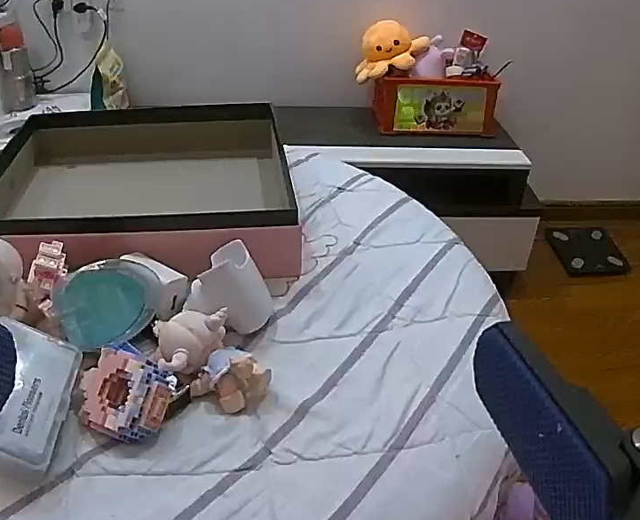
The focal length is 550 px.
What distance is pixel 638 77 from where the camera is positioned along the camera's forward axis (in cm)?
159.7

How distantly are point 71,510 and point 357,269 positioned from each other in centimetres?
28.2

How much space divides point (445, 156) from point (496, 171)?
13.9cm

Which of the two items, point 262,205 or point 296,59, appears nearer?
point 262,205

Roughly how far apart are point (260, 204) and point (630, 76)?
165.8 centimetres

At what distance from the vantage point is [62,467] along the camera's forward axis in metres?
0.27

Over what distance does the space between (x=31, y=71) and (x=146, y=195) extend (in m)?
1.23

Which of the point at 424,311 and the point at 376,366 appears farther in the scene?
the point at 424,311

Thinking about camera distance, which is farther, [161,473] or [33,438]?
[161,473]

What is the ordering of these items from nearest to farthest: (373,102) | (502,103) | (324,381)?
(324,381) < (373,102) < (502,103)

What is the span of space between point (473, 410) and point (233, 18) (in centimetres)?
140.2

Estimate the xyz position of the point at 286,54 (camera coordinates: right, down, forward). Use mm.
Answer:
(-91, -593, 1511)

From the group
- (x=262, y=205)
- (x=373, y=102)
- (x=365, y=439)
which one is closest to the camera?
(x=365, y=439)

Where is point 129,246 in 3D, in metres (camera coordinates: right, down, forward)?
(-0.144, -0.008, 0.399)

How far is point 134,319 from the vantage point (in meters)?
0.36

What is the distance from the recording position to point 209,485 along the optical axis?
27.8 cm

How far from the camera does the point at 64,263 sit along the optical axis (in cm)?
39.3

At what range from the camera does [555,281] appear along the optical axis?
1.60 meters

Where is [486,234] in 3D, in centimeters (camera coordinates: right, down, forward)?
(45.1, -5.7, 143.3)

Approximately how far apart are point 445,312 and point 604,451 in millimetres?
333

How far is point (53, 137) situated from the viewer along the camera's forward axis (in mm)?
563

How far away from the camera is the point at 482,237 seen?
56.70 inches

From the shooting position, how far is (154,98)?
156.3cm
